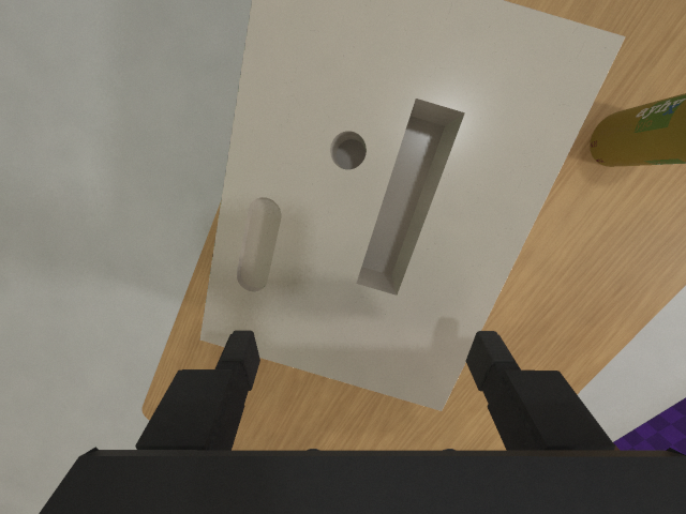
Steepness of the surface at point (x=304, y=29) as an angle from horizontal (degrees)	0
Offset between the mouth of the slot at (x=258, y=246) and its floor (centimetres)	0.5
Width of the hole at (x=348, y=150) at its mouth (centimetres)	1.7
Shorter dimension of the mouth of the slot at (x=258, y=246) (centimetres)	1.8
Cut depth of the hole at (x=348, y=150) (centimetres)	2.8
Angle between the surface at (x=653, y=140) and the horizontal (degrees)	90
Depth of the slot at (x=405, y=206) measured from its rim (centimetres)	3.3
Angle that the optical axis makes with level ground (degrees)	74
